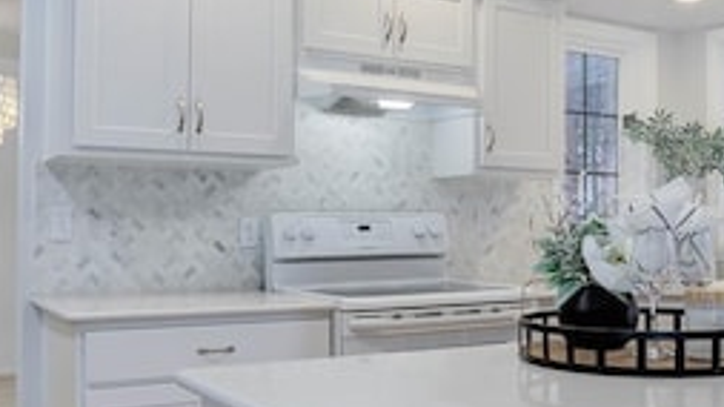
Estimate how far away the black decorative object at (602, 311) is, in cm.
170.1
